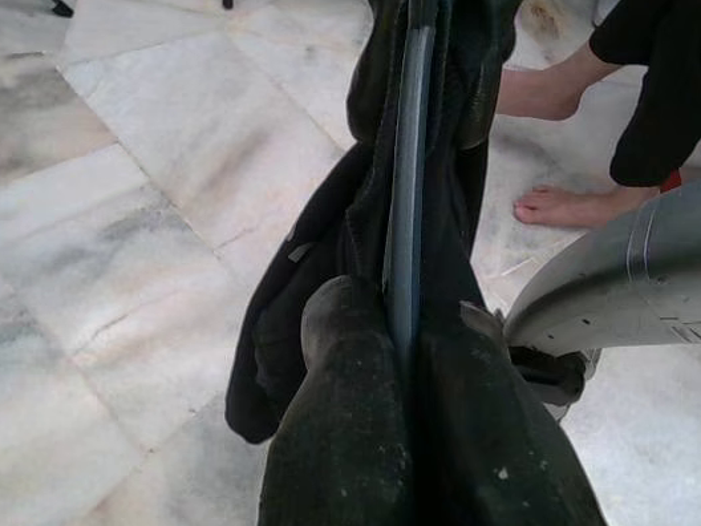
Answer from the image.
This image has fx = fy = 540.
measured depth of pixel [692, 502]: 793 millimetres.
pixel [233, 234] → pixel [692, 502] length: 856 millimetres.
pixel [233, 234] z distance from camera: 966 millimetres.
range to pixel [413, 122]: 97 millimetres.
